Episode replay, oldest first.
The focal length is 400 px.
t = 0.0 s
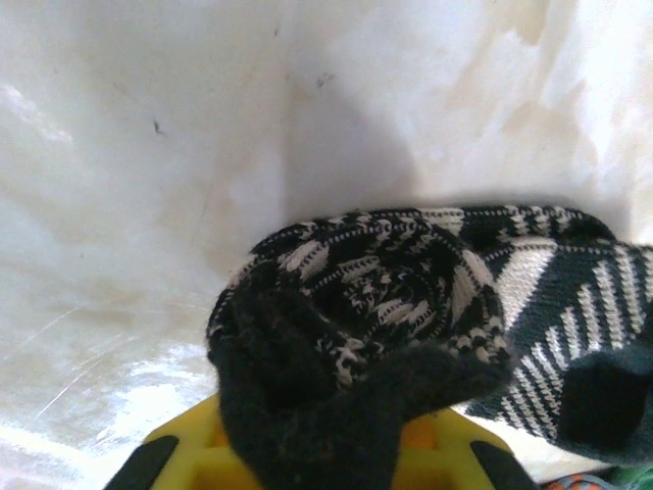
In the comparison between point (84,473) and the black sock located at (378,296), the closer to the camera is the black sock located at (378,296).
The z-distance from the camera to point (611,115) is 0.093m.
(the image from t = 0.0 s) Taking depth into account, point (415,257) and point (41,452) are 0.125m apart.
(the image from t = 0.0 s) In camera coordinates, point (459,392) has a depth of 0.065m.
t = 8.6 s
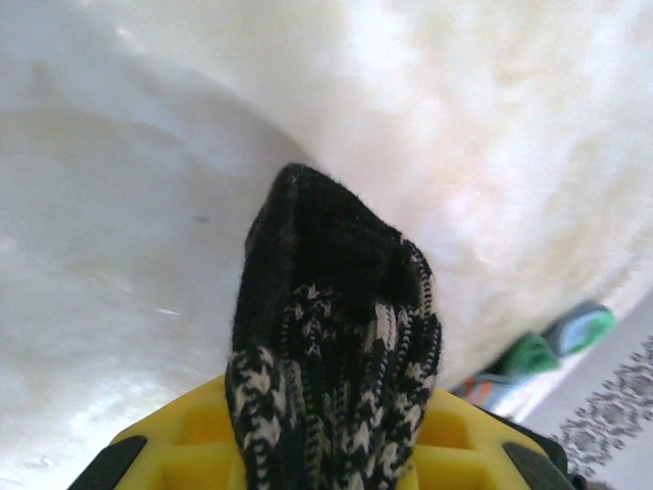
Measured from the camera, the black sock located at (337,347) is 0.070m away.
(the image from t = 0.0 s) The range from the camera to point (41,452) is 0.120m.
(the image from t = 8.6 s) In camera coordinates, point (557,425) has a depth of 0.620m.
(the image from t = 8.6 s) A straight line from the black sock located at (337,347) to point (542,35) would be 0.121m long.
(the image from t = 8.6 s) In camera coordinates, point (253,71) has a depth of 0.082m.
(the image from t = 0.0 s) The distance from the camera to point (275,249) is 0.088m.
